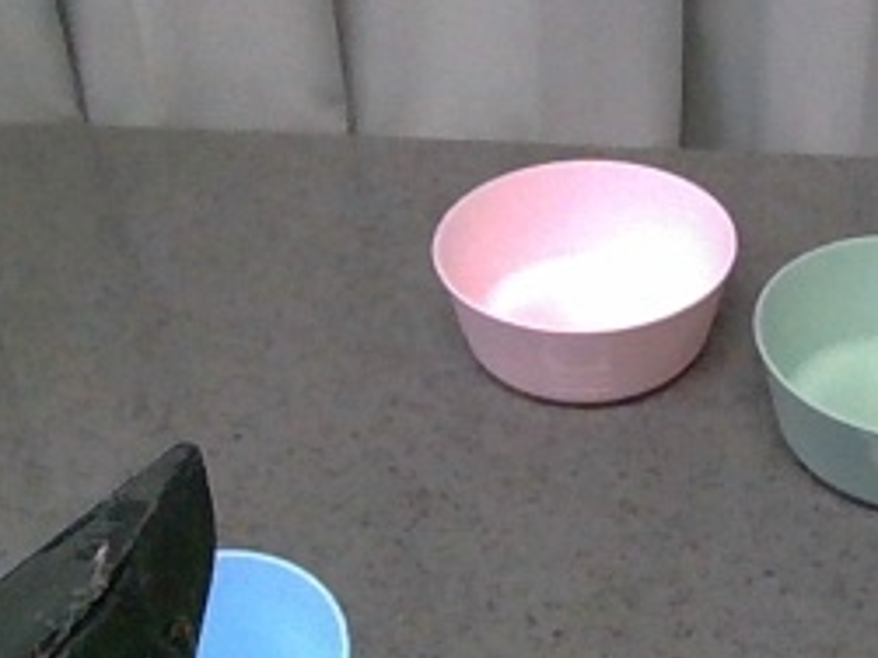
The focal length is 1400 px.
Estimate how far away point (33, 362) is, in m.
0.562
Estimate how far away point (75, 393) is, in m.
0.544
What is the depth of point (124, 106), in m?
0.732
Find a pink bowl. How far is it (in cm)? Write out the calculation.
Location: (582, 267)
Opposite edges: (442, 281), (722, 281)
Size in pixels = 722 - 442 = 280 px
Physical size ~ 11.2 cm
Depth = focal length * physical size / size in pixels = 1400 * 11.2 / 280 = 56.0 cm
